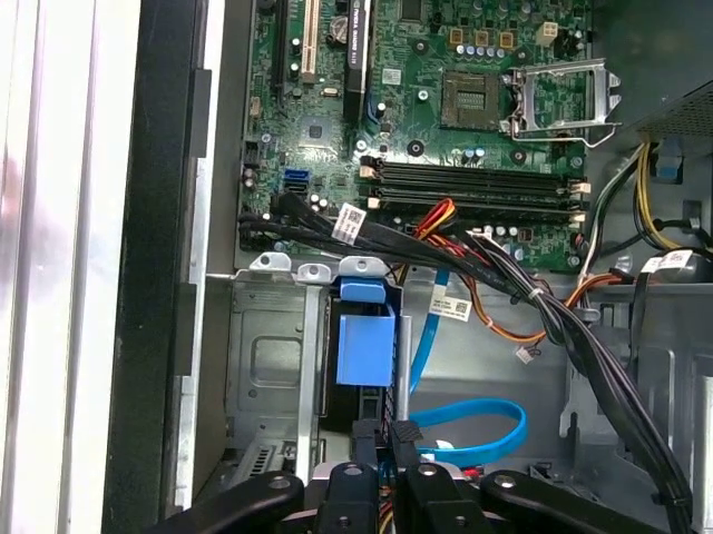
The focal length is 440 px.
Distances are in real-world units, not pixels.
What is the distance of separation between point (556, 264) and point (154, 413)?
0.28 meters

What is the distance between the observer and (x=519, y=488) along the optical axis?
10.4 cm

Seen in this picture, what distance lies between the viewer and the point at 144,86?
0.15 meters

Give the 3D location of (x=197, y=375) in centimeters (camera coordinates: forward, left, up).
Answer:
(15.4, 5.4, -3.6)

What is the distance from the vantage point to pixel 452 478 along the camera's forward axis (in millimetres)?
114

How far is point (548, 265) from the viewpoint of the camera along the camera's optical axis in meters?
0.32

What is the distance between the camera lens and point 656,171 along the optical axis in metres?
0.33

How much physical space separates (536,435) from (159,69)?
0.33m

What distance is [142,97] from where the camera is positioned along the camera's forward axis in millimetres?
148

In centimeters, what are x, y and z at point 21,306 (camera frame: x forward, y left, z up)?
(31.4, 23.8, -2.5)

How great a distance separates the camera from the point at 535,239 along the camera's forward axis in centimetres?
31.5

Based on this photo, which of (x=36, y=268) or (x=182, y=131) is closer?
(x=182, y=131)

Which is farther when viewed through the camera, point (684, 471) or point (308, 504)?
point (684, 471)

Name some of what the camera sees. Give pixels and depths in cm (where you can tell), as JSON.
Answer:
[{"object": "blue wire", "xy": [511, 438]}, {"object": "disk", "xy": [365, 347], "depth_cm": 16.7}, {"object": "board", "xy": [446, 124], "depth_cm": 31.3}]

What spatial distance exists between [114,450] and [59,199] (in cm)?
24.7

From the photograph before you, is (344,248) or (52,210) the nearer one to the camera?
(344,248)

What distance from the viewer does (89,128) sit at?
32.1 centimetres

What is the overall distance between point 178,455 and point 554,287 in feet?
0.89
